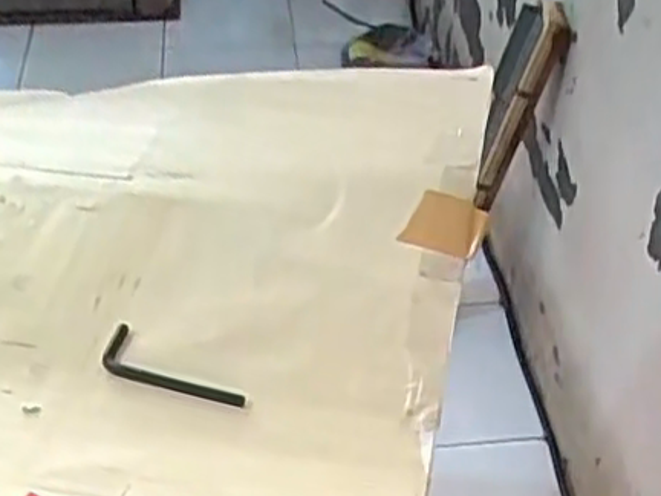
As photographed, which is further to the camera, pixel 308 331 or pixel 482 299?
pixel 482 299

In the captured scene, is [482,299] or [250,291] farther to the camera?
[482,299]

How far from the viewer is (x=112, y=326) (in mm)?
500

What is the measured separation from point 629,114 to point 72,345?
828mm

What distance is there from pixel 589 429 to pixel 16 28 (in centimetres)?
190.7

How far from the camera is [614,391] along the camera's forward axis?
1.210 m

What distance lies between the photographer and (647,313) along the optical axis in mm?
1094

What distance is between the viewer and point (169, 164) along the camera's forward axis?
0.604 metres

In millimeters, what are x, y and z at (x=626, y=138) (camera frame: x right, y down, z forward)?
(355, -132, 1165)

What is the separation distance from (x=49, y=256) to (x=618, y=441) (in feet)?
2.810

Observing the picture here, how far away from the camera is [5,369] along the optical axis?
19.20 inches

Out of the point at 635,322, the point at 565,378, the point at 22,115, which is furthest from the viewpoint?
the point at 565,378

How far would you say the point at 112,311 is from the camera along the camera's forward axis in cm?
51.1

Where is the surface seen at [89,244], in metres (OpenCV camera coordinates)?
(-0.130, -0.002, 0.545)

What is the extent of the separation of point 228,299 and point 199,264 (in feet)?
0.104

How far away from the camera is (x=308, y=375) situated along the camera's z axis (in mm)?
475

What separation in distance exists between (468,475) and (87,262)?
3.383 feet

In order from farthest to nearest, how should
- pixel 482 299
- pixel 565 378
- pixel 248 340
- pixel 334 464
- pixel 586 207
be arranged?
pixel 482 299
pixel 565 378
pixel 586 207
pixel 248 340
pixel 334 464

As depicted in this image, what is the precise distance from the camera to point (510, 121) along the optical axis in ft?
4.397

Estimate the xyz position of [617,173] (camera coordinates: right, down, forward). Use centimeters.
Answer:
(35.1, -9.2, 119.0)

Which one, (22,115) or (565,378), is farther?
(565,378)

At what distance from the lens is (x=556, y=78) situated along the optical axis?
1.338 metres

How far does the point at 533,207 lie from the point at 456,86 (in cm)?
81.1
